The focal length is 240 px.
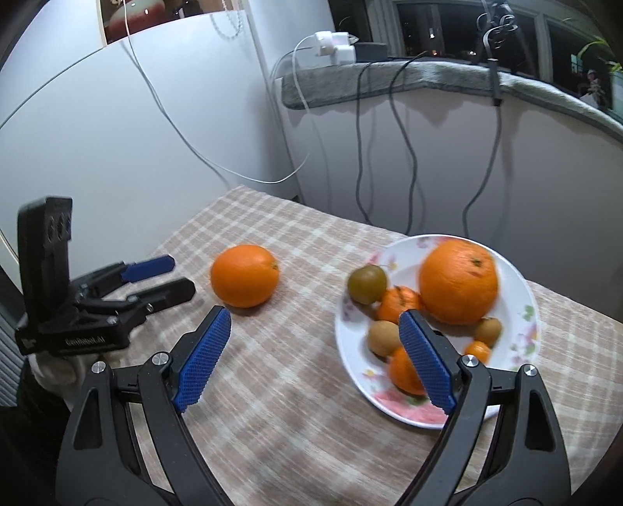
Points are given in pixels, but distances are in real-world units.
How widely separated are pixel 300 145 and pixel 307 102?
0.401 feet

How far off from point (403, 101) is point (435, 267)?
29.1 cm

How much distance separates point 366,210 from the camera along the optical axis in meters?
0.530

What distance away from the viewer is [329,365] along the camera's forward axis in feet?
0.604

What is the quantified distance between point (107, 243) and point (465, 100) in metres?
0.613

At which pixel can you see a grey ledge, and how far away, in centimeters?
[386,79], 29.8 centimeters

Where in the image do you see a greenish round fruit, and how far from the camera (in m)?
(367, 283), 0.176 m

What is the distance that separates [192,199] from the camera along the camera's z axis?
1.378 ft

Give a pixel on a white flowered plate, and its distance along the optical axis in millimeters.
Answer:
(518, 280), 157 millimeters

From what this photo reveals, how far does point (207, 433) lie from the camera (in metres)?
0.145

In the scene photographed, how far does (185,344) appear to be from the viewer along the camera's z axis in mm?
78

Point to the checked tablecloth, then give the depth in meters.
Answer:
(272,408), 0.162 meters

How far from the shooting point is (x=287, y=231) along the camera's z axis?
12.79 inches

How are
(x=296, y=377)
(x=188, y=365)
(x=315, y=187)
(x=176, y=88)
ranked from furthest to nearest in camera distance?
(x=315, y=187), (x=176, y=88), (x=296, y=377), (x=188, y=365)

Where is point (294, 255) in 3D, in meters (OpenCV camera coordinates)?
(-0.022, 0.012, 0.288)

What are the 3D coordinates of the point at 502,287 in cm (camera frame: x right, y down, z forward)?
(17.3, 3.9, 16.7)

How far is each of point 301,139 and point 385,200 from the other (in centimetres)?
23.5

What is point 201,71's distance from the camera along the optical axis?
1.068 ft

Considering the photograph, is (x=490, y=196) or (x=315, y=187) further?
(x=315, y=187)

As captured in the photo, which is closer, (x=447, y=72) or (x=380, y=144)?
(x=447, y=72)

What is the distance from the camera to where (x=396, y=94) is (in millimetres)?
310
